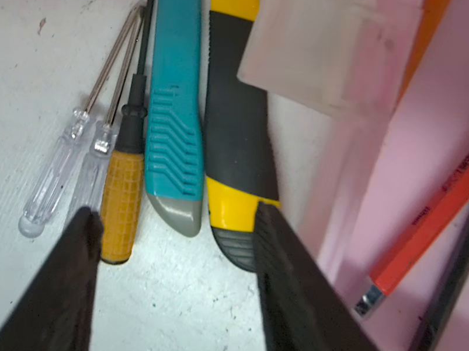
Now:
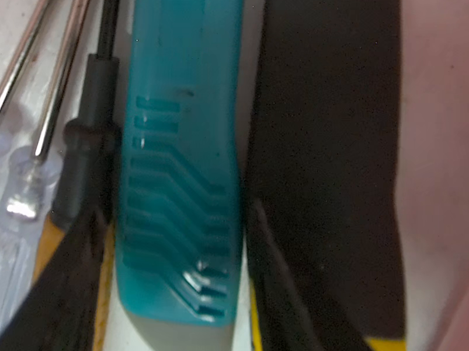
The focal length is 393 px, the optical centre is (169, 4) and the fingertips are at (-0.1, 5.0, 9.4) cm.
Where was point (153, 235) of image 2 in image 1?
[161, 156]
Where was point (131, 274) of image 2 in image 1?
[151, 176]
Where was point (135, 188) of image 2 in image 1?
[153, 134]
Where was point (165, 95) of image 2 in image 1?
[166, 89]
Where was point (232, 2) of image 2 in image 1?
[194, 46]
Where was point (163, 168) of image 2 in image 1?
[165, 124]
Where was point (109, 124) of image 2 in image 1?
[142, 105]
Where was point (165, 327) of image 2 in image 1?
[168, 202]
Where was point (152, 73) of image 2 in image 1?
[160, 79]
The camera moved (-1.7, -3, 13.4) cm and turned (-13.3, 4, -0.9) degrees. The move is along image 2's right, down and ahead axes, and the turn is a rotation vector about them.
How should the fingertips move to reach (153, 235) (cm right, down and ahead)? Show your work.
In image 1: (161, 156)
Lens distortion: small
With the camera's turn undone = (161, 156) rotated by (13.3, -4, 0.9) degrees = (133, 58)
Disparity in y = 58 - 235 = -177 px
Pixels from centre = 58 - 4 = 54 px
Depth = (focal length · move down - pixels from centre · move ahead) / disparity = (393 · (-3) - 54 · 13.4) / (-177) = (-1179 - 723.6) / (-177) = -1902.6 / (-177) = 10.7 cm
Right of the camera ≈ -0.4 cm
Down from the camera ≈ 5.9 cm
Offset = (right, down, depth) - fingertips = (-0.4, 5.9, 10.7) - (-0.1, 5.0, 9.4) = (-0.3, 0.9, 1.3) cm
Between the fingers? maybe
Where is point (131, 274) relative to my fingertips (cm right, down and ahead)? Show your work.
In image 1: (151, 176)
Lens distortion: small
With the camera's turn undone = (151, 176) rotated by (13.3, -4, 0.9) degrees = (124, 76)
Disparity in y = 76 - 274 = -198 px
Pixels from centre = 76 - 4 = 72 px
Depth = (focal length · move down - pixels from centre · move ahead) / disparity = (393 · (-3) - 72 · 13.4) / (-198) = (-1179 - 964.8) / (-198) = -2143.8 / (-198) = 10.8 cm
Right of the camera ≈ -1.0 cm
Down from the camera ≈ 7.0 cm
Offset = (right, down, depth) - fingertips = (-1.0, 7.0, 10.8) - (-0.1, 5.0, 9.4) = (-0.9, 2.0, 1.4) cm
Between the fingers? no
